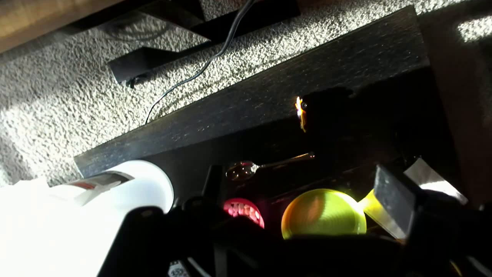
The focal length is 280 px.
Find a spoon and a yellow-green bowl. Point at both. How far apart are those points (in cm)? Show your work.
Spoon: pixel (241, 171), depth ≈ 64.7 cm
Yellow-green bowl: pixel (323, 212), depth ≈ 65.3 cm
Offset in the image plane ≈ 21.3 cm
Depth offset = 65.3 − 64.7 = 0.6 cm
Distance = √(offset in the image plane² + depth offset²) = √(21.3² + 0.6²) = 21.3 cm
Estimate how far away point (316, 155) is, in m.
0.62
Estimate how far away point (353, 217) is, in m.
0.65
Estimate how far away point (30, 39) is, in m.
0.31
